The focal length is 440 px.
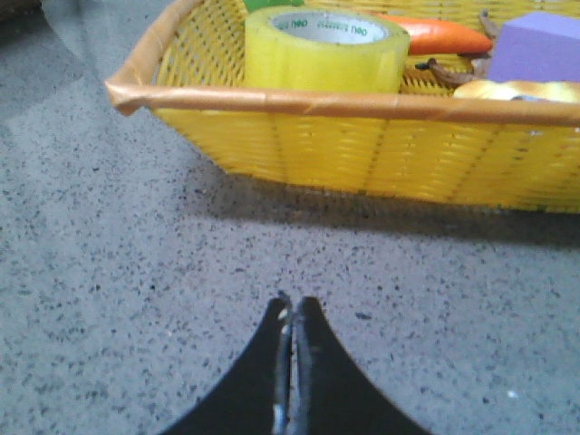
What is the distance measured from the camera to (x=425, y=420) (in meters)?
0.146

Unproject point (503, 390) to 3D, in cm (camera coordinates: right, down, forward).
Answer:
(7.3, 6.4, 15.6)

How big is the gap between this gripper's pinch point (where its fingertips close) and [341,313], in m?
0.064

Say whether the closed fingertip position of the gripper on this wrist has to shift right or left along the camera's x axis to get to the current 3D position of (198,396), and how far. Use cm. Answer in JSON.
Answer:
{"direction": "left", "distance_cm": 3.2}

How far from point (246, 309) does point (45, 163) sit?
6.06 inches

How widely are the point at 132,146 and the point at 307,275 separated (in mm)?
146

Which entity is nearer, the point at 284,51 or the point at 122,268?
the point at 122,268

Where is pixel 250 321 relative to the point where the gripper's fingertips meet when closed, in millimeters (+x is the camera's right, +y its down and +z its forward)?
(-17, 12, 55)

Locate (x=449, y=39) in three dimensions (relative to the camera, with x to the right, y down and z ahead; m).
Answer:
(0.119, -0.128, 0.339)

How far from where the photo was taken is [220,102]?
0.563 feet

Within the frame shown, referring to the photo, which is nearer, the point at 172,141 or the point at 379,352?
the point at 379,352

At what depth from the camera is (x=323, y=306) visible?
180 millimetres

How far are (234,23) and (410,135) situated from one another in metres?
0.261

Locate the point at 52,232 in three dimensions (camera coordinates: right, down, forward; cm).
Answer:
(-11.0, 1.1, 20.4)

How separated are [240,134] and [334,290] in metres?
0.079

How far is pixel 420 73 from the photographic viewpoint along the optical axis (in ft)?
1.186

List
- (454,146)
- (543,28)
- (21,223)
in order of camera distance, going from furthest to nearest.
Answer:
1. (543,28)
2. (21,223)
3. (454,146)

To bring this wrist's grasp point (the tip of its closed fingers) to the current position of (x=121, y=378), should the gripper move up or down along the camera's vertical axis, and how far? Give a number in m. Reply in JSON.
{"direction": "down", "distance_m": 0.025}

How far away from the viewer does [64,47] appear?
400 millimetres

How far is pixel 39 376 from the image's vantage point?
0.148 meters

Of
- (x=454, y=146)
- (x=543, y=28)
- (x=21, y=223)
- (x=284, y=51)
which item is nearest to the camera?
(x=454, y=146)

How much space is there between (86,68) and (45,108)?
7.8 centimetres

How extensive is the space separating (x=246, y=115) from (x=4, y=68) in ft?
0.921

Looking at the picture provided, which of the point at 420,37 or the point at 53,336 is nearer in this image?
the point at 53,336

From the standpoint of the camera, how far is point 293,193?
0.793ft

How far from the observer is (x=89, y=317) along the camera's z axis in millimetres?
169

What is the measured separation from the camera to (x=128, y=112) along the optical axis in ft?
0.583
